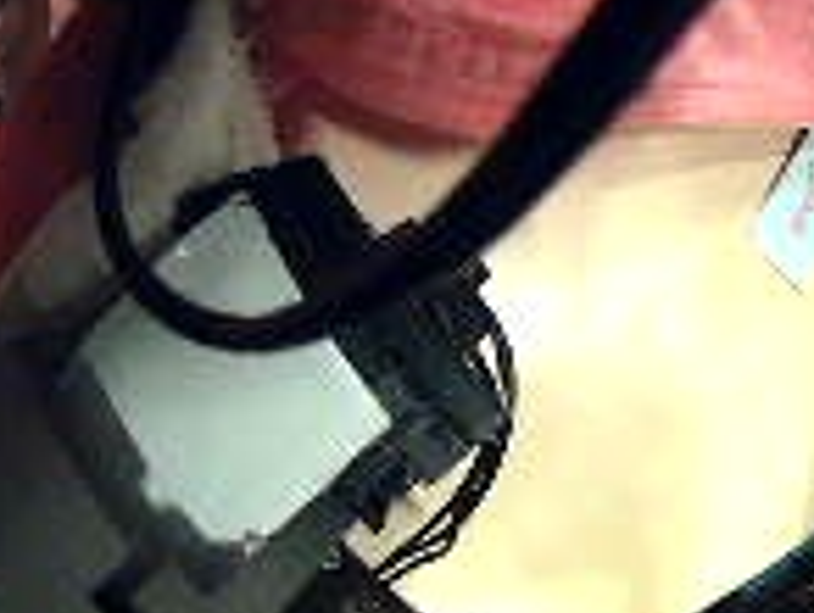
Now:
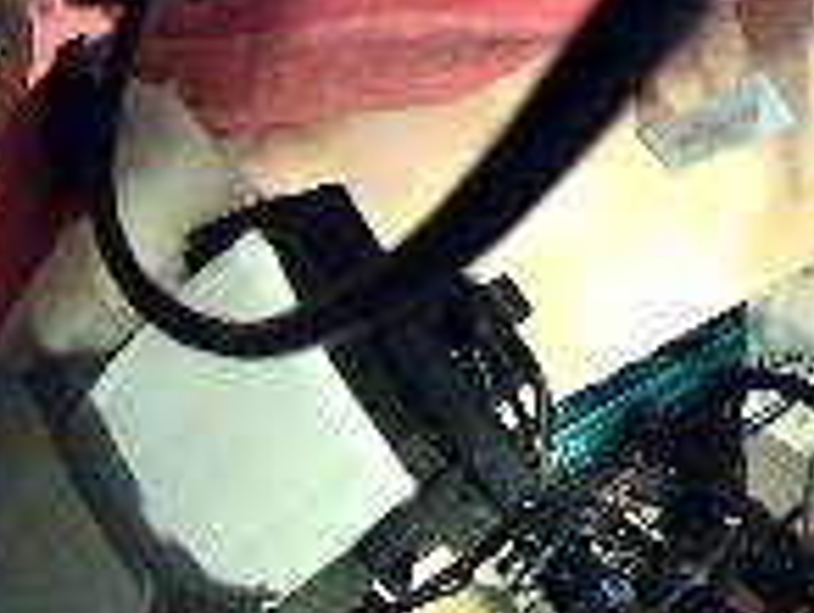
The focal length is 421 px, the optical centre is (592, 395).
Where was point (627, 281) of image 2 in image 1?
[768, 485]
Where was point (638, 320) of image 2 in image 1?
[767, 531]
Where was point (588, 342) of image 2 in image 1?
[701, 569]
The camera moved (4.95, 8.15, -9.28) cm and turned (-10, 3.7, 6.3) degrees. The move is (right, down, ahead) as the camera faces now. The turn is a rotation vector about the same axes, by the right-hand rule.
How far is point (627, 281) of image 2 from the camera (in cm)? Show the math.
Match in image 1: (768, 485)
Lens distortion: too large to triangulate
Depth ≈ 29.3 cm
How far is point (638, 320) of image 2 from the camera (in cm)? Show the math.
Match in image 1: (767, 531)
Lens distortion: too large to triangulate
Depth ≈ 31.4 cm
